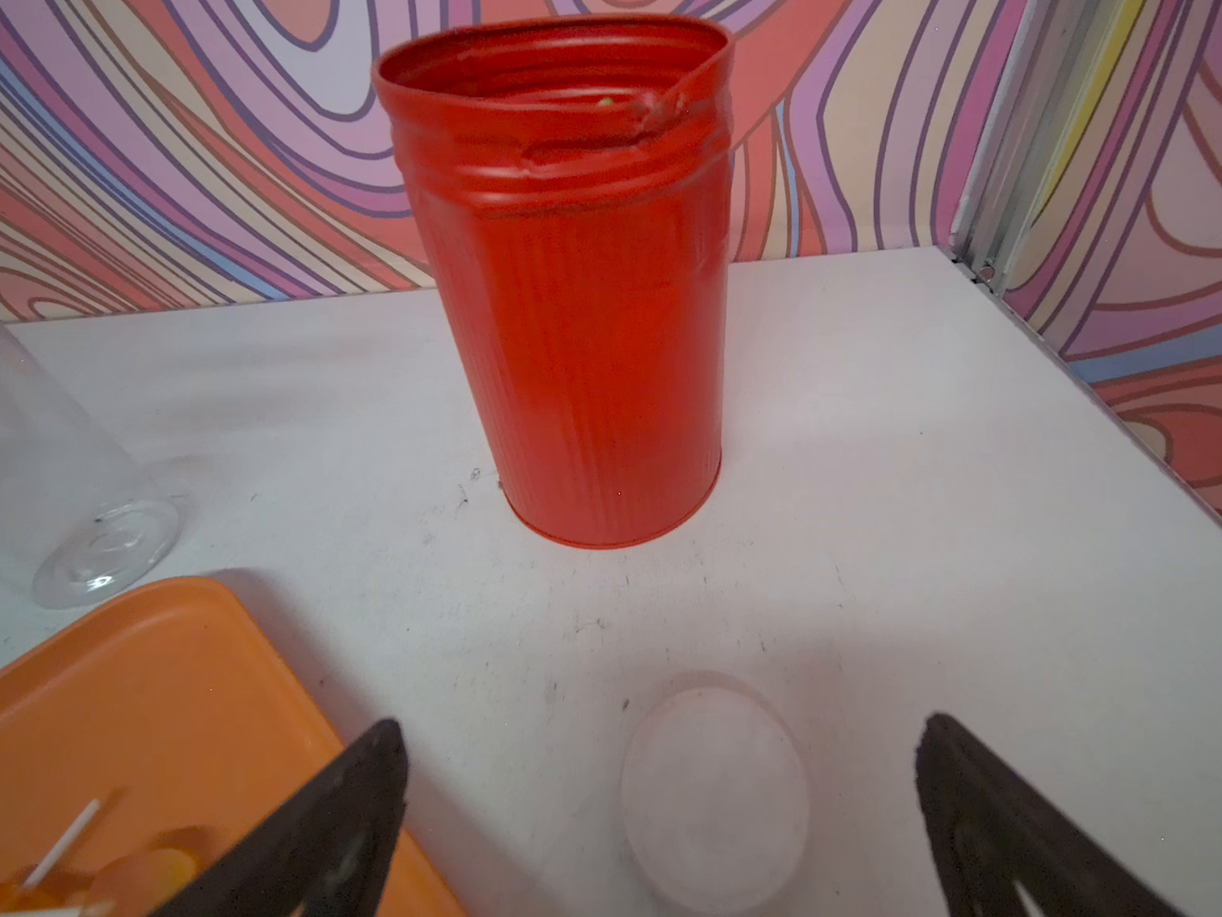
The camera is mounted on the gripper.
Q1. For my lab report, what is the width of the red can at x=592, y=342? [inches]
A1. 3.6 in

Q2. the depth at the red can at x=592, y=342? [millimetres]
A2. 159 mm

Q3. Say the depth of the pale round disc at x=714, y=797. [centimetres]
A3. 14.8 cm

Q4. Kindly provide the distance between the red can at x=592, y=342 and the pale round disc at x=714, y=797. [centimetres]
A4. 12.7 cm

